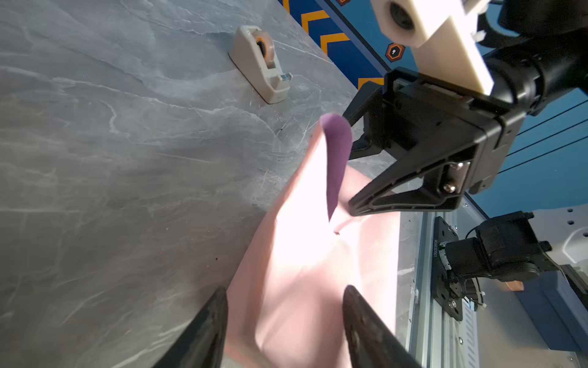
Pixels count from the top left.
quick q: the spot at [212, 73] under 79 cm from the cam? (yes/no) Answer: Yes.
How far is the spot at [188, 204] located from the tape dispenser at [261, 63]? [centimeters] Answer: 23.9 cm.
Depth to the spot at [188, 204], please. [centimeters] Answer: 22.0 cm.
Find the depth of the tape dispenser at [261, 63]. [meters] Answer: 0.334 m.
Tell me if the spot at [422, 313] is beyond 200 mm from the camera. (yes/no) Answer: Yes.
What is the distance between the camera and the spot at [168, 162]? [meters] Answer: 0.228 m.
